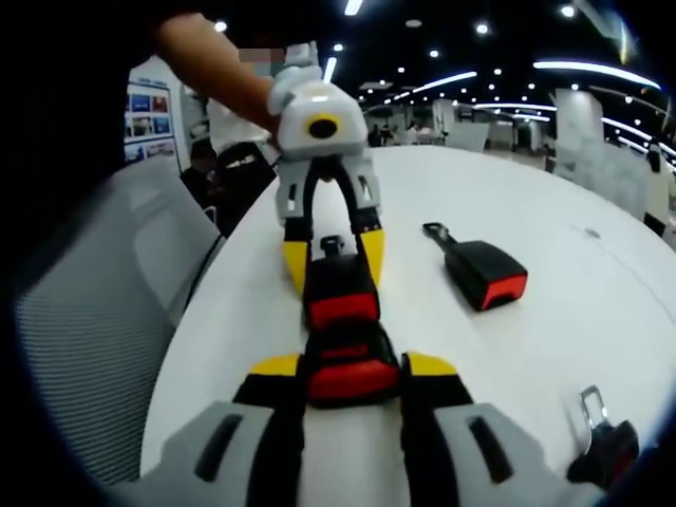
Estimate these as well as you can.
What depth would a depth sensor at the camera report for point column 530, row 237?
Approximately 22 cm.
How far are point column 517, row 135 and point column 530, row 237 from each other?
My estimate is 602 cm.
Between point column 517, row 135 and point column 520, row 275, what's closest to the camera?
Point column 520, row 275, I think.
